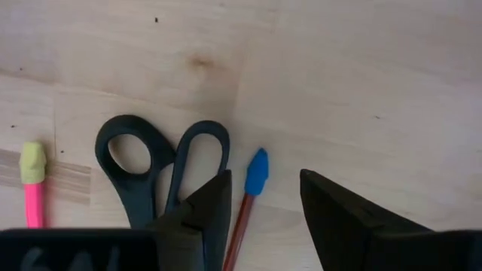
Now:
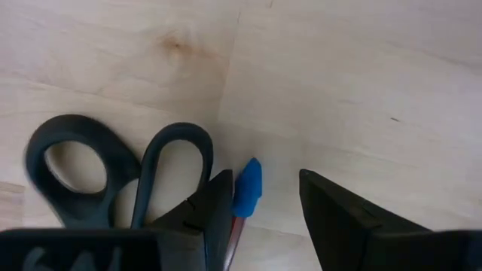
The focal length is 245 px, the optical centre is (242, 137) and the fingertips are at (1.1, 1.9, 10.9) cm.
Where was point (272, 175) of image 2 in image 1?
[278, 163]
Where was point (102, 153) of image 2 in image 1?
[147, 144]
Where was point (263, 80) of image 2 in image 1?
[268, 89]
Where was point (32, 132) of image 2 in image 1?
[100, 128]
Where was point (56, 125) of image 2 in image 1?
[115, 122]
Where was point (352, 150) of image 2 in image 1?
[341, 143]
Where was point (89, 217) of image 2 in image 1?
[136, 192]
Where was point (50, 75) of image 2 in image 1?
[110, 86]
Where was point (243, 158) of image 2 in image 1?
[254, 148]
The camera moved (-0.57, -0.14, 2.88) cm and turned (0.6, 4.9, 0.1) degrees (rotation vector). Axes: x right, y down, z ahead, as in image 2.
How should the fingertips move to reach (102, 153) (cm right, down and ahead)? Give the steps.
In image 1: (147, 144)
Lens distortion: small, but there's too little parallax to triangulate reliably
Depth by eye ≈ 9.4 cm
Right of the camera = (x - centre x) · depth / focal length = (102 - 242) · 9.4 / 245 = -5.4 cm
Down from the camera = (y - centre y) · depth / focal length = (153 - 137) · 9.4 / 245 = 0.6 cm
Offset = (right, down, depth) - fingertips = (-5.4, 0.6, 9.4) - (1.1, 1.9, 10.9) = (-6.5, -1.3, -1.5) cm
Between the fingers? no
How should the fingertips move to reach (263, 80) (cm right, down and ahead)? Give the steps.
In image 1: (268, 89)
Lens distortion: small
Without the rotation = (268, 89) rotated by (-0.6, -4.9, -0.1) degrees = (247, 92)
Disparity in x = 247 - 263 = -16 px
Pixels from centre = 247 - 242 = 5 px
Depth = (focal length · move right - pixels from centre · move ahead) / disparity = (245 · (-0.57) - 5 · 2.88) / (-16) = (-139.65 - 14.4) / (-16) = -154.05 / (-16) = 9.6 cm
Right of the camera = (x - centre x) · depth / focal length = (263 - 242) · 9.6 / 245 = 0.8 cm
Down from the camera = (y - centre y) · depth / focal length = (80 - 137) · 9.6 / 245 = -2.2 cm
Offset = (right, down, depth) - fingertips = (0.8, -2.2, 9.6) - (1.1, 1.9, 10.9) = (-0.3, -4.1, -1.3) cm
Between the fingers? no
